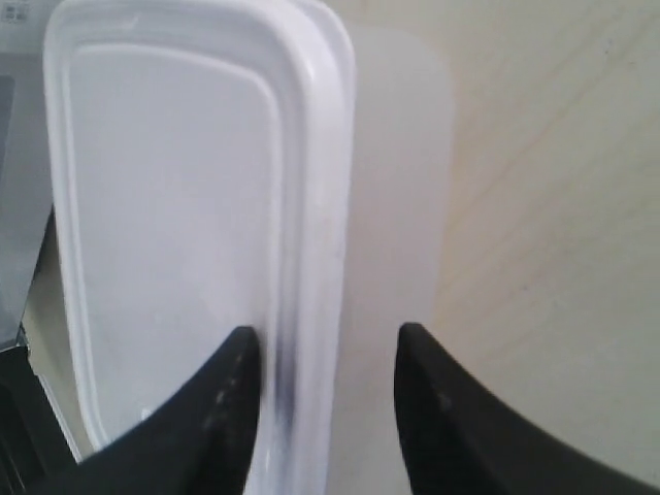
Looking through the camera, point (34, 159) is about 27 centimetres away.
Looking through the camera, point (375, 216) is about 16 centimetres away.
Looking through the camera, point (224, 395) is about 9 centimetres away.
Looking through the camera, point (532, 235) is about 13 centimetres away.
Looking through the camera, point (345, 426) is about 20 centimetres away.
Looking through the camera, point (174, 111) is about 13 centimetres away.
